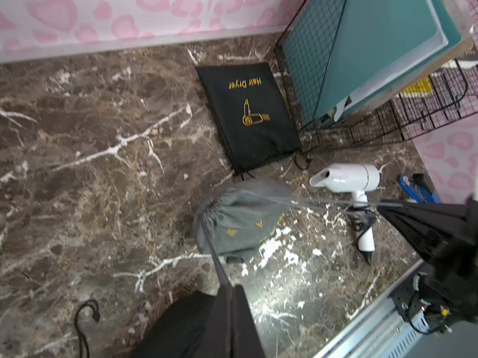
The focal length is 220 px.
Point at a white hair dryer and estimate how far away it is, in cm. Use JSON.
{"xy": [343, 178], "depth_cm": 50.6}
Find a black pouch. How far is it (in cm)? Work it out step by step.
Location: (258, 132)
Opposite edges: (233, 65), (269, 163)
Size in the image = √((269 - 233)² + (163 - 65)²) = 104 px
Physical size ≈ 23.2 cm
Distance = focal length · physical size / size in the image = 220 · 23.2 / 104 = 49.1 cm
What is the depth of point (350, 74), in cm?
41.8
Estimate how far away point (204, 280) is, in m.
0.418
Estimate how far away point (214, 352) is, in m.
0.061
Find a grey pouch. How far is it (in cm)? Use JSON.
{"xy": [227, 216], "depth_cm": 31.2}
